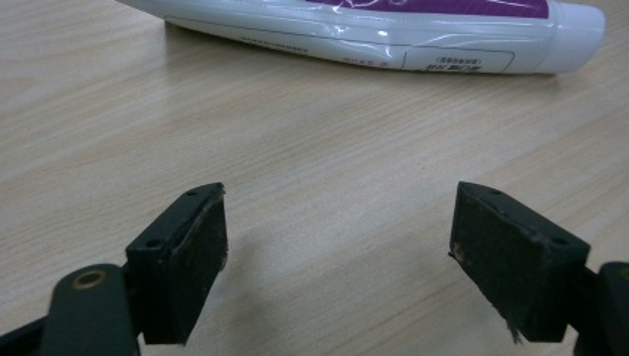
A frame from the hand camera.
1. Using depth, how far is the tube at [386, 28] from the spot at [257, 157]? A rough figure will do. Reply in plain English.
Straight-line distance, the tube at [386, 28] to the spot at [257, 157]: 8 centimetres.
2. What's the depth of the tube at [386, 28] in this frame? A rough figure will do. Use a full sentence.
The scene depth at the tube at [386, 28] is 14 centimetres.
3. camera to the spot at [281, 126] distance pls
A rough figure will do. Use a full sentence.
The z-distance from the camera to the spot at [281, 126] is 14 centimetres.
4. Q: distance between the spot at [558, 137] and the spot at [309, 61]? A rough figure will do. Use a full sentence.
The real-world distance between the spot at [558, 137] and the spot at [309, 61] is approximately 12 centimetres.
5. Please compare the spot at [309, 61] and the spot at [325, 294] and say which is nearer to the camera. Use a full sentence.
Of the spot at [309, 61] and the spot at [325, 294], the one in front from the camera's view is the spot at [325, 294].
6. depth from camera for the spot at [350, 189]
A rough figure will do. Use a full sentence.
The camera is separated from the spot at [350, 189] by 13 centimetres.
